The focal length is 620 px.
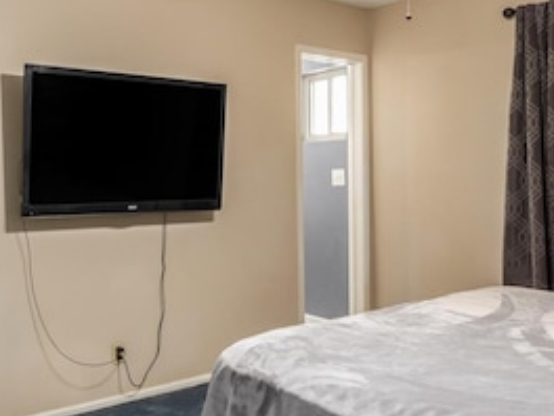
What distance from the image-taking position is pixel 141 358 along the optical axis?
3.36 metres

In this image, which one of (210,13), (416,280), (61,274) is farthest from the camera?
(416,280)

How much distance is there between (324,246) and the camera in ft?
16.2

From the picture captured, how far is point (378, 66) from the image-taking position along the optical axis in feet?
14.6

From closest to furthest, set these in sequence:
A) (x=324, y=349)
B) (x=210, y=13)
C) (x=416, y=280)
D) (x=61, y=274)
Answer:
1. (x=324, y=349)
2. (x=61, y=274)
3. (x=210, y=13)
4. (x=416, y=280)

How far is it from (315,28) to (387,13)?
23.0 inches

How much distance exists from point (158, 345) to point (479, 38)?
2.63m

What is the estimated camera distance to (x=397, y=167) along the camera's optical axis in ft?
14.3

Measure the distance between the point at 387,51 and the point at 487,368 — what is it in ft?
10.2

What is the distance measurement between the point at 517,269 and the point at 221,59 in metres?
2.04

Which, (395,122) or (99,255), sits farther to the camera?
(395,122)

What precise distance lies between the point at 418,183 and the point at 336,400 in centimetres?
293

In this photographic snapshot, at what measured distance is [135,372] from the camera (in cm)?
335

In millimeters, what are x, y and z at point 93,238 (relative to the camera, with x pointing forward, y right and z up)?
(3135, -957, -152)

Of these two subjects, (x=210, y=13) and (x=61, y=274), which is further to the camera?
(x=210, y=13)

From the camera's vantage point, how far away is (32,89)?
270 centimetres

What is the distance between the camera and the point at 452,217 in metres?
4.07

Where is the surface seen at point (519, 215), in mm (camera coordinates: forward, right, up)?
(3604, 1313, -25)

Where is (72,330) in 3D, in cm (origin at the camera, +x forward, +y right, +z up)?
(309, -104, -61)

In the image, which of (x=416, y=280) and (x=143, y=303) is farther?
(x=416, y=280)

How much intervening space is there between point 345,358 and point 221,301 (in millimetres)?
2041

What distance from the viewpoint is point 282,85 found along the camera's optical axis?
13.0ft

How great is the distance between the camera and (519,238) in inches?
142
